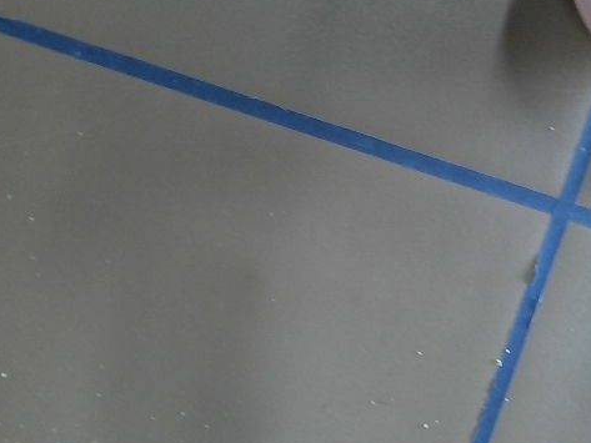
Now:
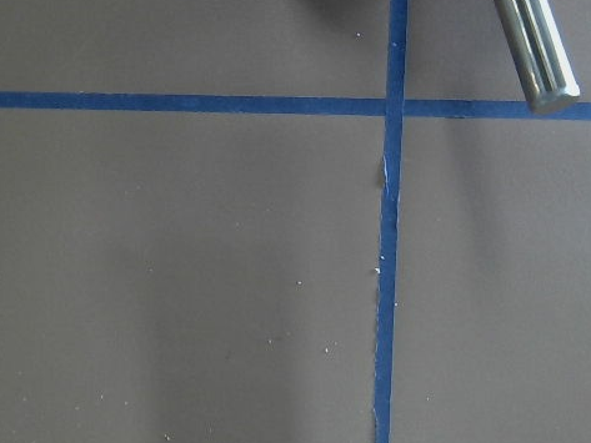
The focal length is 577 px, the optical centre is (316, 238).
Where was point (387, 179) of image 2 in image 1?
[535, 276]
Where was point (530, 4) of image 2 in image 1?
out of view
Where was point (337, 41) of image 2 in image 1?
[528, 128]
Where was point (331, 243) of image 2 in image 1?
[462, 324]
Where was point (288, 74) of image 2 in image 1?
[470, 144]
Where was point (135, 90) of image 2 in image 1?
[311, 112]
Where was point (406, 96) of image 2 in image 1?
[578, 202]
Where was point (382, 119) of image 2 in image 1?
[548, 217]
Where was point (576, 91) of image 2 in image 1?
out of view
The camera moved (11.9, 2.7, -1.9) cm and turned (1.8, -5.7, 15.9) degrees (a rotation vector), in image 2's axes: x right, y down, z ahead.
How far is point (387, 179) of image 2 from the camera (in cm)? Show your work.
Match in image 1: (535, 276)
Lens distortion: small
With the camera's turn undone = (535, 276) rotated by (-1.8, 5.7, -15.9) degrees = (608, 224)
Parallax in x = 608 − 387 = 221 px
Pixels from centre = 608 − 316 = 292 px
Depth = (focal length × move right − pixels from centre × move ahead) / parallax = (577 × 11.9 − 292 × (-1.9)) / 221 = (6866.3 − (-554.8)) / 221 = 7421.1 / 221 = 33.6 cm
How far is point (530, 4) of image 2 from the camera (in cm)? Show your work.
Match in image 1: out of view, so can't triangulate
Depth by eye ≈ 22.4 cm
